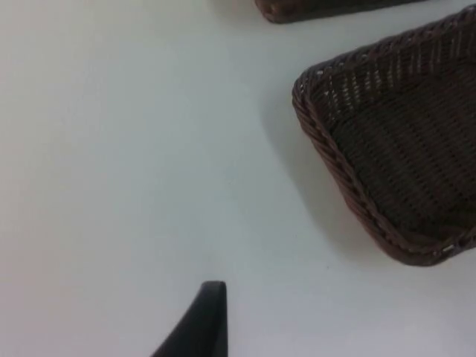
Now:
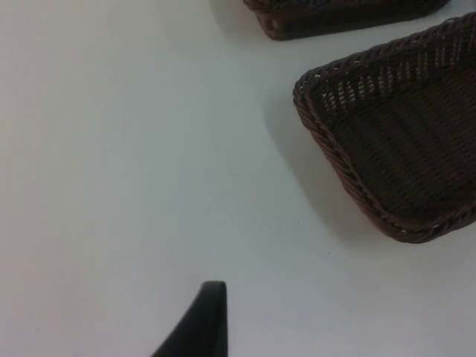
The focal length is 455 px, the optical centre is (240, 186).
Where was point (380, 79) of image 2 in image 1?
[389, 73]
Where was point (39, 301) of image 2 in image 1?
[18, 321]
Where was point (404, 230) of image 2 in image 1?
[411, 252]
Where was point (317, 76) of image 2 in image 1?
[319, 73]
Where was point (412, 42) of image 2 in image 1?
[426, 32]
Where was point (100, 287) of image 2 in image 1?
[83, 305]
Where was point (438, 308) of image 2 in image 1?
[442, 329]
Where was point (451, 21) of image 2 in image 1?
[471, 9]
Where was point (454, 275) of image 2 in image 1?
[460, 293]
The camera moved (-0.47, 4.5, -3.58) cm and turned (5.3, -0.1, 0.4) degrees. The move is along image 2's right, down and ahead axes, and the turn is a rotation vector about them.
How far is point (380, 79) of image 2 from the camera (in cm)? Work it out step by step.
Match in image 1: (389, 73)
Lens distortion: small
Without the rotation = (389, 73) rotated by (-5.3, 0.1, -0.4) degrees = (386, 116)
Shift in y = 116 − 79 = 37 px
Pixels from centre = 116 − 186 = -70 px
Depth = (focal length × move down − pixels from centre × move ahead) / shift = (455 × 4.5 − (-70) × (-3.58)) / 37 = (2047.5 − 250.6) / 37 = 1796.9 / 37 = 48.6 cm
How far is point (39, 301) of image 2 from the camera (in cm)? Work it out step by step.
Match in image 1: (18, 321)
Lens distortion: small
Without the rotation = (18, 321) rotated by (-5.3, 0.1, -0.4) degrees = (13, 370)
Shift in y = 370 − 301 = 69 px
Pixels from centre = 370 − 186 = 184 px
Depth = (focal length × move down − pixels from centre × move ahead) / shift = (455 × 4.5 − 184 × (-3.58)) / 69 = (2047.5 − (-658.72)) / 69 = 2706.22 / 69 = 39.2 cm
